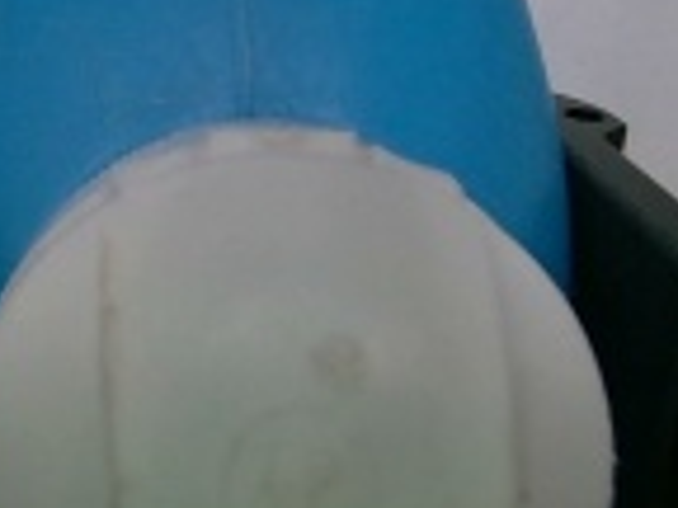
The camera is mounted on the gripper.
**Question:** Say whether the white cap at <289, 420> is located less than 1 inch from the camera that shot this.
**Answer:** Nope.

